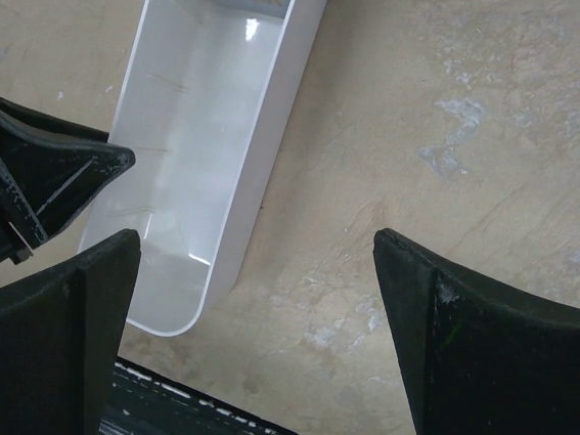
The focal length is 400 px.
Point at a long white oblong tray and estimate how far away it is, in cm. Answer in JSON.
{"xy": [215, 72], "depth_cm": 33.7}
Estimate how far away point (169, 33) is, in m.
0.30
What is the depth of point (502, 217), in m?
0.28
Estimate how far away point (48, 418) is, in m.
0.09
